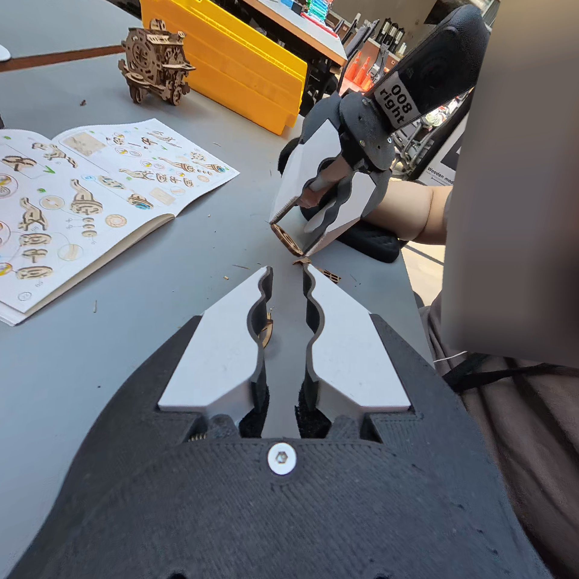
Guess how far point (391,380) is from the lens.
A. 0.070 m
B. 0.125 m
A
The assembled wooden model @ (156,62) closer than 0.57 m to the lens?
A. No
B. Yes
B
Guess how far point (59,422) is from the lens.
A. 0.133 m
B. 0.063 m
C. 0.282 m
A
